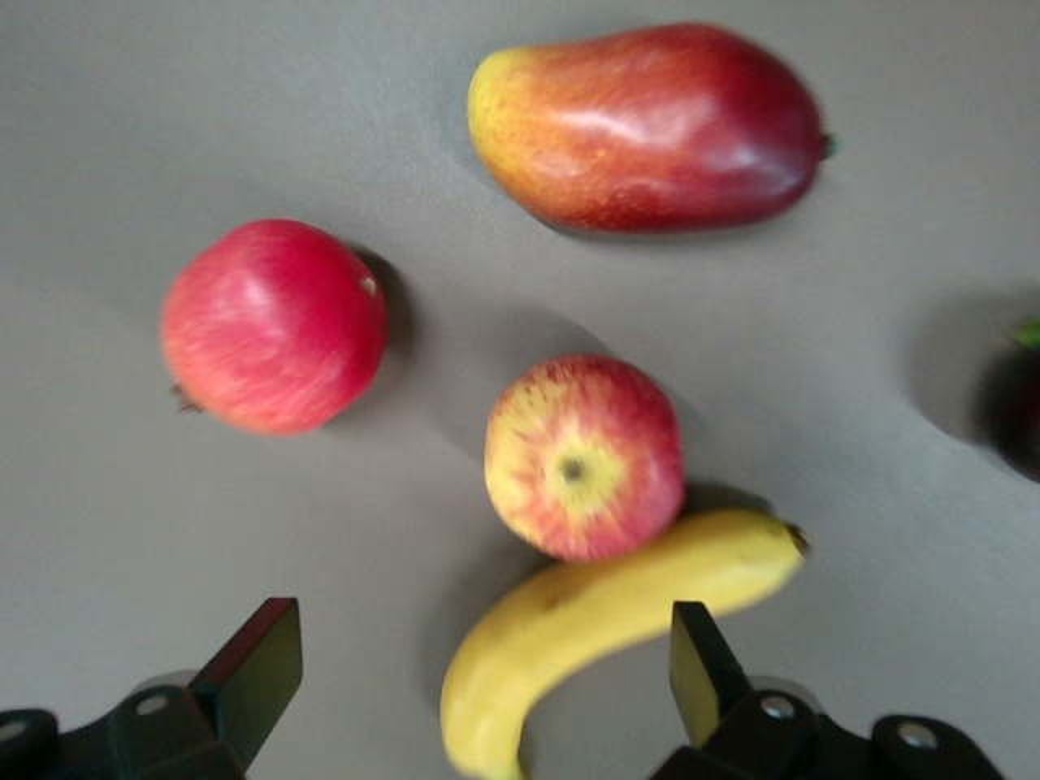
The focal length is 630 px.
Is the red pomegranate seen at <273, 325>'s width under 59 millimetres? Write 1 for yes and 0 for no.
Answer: 0
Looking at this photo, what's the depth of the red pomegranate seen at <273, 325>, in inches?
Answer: Roughly 8.0 inches from the viewpoint.
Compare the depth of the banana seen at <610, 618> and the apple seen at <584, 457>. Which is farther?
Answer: My answer is the banana.
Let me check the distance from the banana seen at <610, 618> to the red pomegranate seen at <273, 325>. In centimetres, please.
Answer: I'd say 16.6 centimetres.
